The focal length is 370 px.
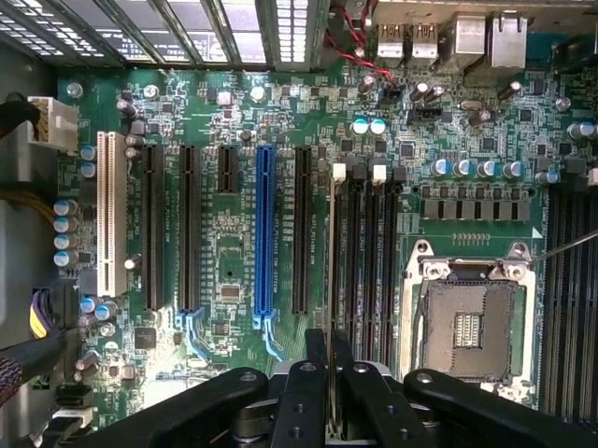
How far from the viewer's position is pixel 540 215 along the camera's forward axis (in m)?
0.206

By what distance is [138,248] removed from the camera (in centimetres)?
20.4

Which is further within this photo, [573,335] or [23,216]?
[573,335]

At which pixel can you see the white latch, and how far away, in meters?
(337, 171), 0.186 meters

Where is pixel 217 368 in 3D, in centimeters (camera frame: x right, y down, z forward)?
(-4.6, 7.9, 20.7)

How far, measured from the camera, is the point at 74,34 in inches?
6.42

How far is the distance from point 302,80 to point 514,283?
164 mm

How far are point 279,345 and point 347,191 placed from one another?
94 mm

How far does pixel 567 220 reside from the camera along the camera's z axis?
0.673ft

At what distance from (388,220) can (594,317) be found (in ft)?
0.433

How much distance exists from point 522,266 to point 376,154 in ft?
0.336

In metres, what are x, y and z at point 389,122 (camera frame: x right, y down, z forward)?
(0.050, -0.058, 0.203)

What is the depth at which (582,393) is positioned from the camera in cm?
20.9

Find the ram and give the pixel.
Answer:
[330, 280]

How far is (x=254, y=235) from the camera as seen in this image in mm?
205

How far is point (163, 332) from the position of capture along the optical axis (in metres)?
0.206

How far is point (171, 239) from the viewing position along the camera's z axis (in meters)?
0.204

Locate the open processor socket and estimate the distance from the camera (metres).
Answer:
[467,328], 0.207 metres

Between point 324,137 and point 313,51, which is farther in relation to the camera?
point 324,137
